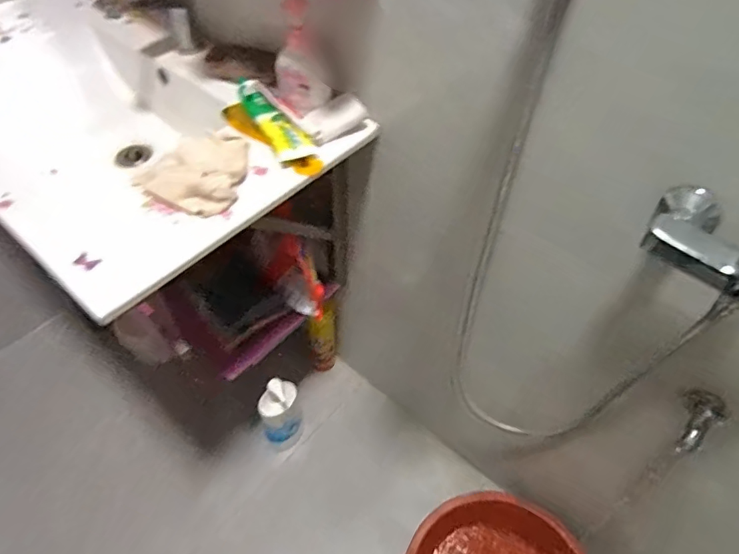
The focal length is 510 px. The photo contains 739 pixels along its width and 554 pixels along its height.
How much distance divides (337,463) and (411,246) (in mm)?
586

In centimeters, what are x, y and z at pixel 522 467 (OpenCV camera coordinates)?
(33.8, 42.3, 113.5)

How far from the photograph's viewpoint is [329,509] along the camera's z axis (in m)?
1.172

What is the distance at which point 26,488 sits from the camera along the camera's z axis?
1.256m

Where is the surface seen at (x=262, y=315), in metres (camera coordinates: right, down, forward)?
(-0.211, 0.077, 1.008)

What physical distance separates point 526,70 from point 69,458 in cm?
136.9

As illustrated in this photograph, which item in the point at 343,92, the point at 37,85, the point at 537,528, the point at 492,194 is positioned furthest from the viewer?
the point at 537,528

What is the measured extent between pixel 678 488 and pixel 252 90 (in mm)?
1145

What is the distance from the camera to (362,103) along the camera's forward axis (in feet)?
2.494

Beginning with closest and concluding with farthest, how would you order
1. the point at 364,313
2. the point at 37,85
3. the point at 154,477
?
the point at 37,85, the point at 154,477, the point at 364,313

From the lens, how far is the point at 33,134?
35.80 inches

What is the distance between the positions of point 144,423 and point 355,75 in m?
1.041

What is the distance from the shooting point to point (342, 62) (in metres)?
0.744

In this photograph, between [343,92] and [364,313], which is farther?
[364,313]

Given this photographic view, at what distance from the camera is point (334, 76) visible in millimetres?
755

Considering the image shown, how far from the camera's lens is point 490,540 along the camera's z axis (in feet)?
3.737

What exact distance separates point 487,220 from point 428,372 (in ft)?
2.454

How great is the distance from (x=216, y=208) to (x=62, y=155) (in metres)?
0.480

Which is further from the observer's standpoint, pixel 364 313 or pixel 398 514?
pixel 364 313

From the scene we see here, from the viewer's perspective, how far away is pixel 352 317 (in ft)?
4.931

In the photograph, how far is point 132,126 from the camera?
39.51 inches

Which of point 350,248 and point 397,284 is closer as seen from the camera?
point 350,248

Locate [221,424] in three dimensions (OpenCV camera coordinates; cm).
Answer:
(-37.2, 37.1, 128.7)
